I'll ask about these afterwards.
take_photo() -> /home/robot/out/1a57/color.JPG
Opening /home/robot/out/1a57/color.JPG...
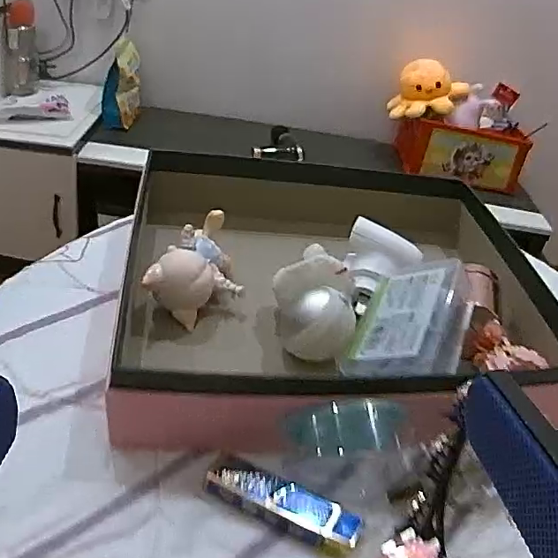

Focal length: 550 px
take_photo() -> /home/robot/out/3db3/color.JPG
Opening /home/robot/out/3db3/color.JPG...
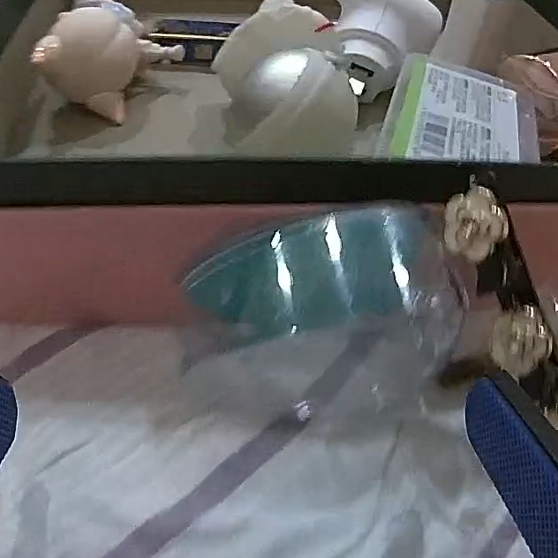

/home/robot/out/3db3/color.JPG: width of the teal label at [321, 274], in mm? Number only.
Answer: 26
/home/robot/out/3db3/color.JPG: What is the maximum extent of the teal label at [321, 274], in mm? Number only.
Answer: 63
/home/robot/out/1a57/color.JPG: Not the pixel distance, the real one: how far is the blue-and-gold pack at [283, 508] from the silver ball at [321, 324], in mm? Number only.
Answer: 108
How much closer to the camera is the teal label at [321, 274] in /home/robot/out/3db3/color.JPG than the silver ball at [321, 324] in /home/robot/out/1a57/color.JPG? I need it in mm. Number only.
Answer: 181
